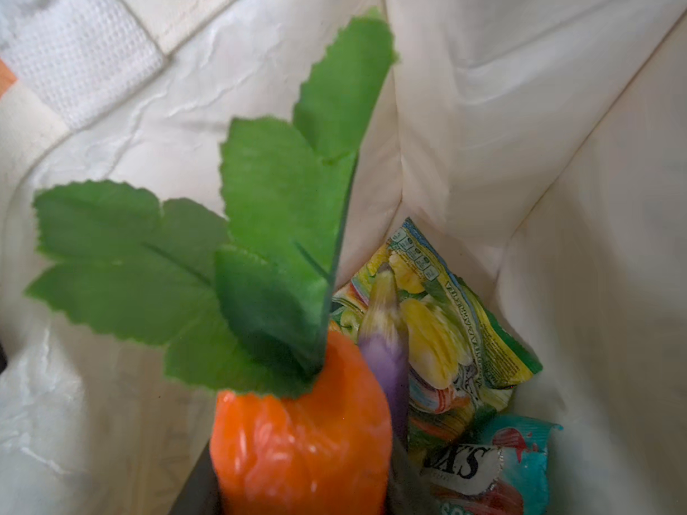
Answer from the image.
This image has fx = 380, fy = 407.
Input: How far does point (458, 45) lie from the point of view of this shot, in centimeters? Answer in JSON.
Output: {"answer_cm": 8.9}
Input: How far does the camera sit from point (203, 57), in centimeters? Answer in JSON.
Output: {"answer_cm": 10.9}
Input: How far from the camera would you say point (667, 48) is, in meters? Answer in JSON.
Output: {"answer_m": 0.106}
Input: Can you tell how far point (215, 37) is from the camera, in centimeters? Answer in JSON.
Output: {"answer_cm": 10.5}
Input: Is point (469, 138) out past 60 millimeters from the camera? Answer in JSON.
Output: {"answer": true}
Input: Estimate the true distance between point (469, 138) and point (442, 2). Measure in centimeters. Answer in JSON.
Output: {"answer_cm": 5.5}
